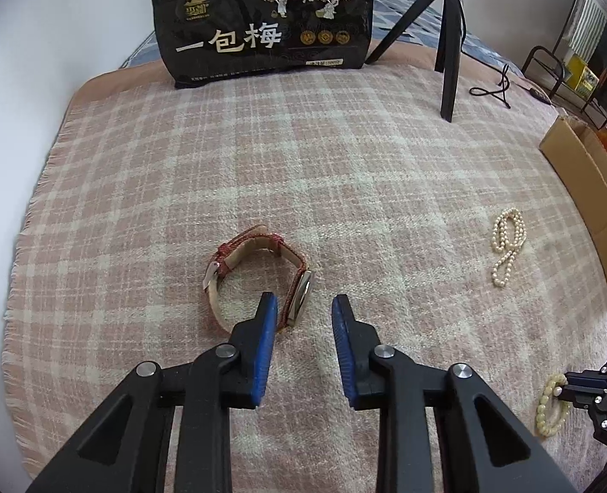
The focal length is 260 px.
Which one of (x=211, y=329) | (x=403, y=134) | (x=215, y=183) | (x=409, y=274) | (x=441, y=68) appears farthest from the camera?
(x=441, y=68)

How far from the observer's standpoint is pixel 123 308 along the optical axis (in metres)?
0.134

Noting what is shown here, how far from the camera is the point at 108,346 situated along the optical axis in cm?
12.2

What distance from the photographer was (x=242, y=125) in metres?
0.206

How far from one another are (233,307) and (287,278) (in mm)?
36

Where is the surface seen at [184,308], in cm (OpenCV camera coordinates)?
(-6.9, 3.6, 13.9)

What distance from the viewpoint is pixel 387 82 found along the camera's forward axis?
0.254 meters

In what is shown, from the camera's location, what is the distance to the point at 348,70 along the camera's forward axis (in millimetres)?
260

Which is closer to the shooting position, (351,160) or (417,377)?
(417,377)

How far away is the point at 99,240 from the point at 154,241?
52 mm

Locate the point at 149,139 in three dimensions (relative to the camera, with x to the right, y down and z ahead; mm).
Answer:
(-142, -97, 197)

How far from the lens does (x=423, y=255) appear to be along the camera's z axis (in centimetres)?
16.2

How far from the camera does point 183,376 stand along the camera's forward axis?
68mm

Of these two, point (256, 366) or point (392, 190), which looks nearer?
point (256, 366)

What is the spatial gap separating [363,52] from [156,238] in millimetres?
298

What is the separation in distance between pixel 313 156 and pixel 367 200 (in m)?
0.055

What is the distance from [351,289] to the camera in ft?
0.495

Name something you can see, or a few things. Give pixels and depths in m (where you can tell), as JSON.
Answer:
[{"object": "checked pink-and-cream blanket", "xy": [343, 171], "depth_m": 0.188}, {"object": "watch", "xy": [258, 281], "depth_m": 0.150}, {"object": "pearl necklace", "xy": [507, 245]}, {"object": "black printed bag", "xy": [264, 26], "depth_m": 0.197}, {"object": "black tripod", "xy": [449, 51], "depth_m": 0.193}]
